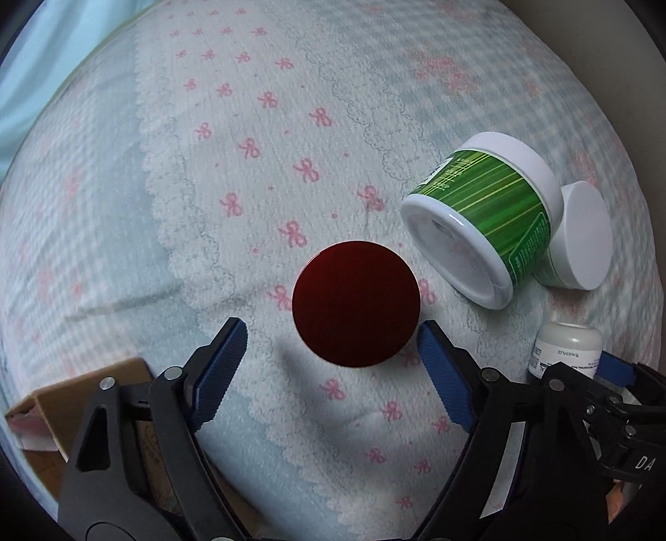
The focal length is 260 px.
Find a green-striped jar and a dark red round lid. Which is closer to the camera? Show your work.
Green-striped jar: at (486, 214), depth ≈ 7.5 cm
Dark red round lid: at (354, 299), depth ≈ 9.5 cm
Depths: 7.5 < 9.5
Answer: green-striped jar
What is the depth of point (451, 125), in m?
0.136
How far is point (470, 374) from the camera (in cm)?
6.9
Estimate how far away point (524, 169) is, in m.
0.074
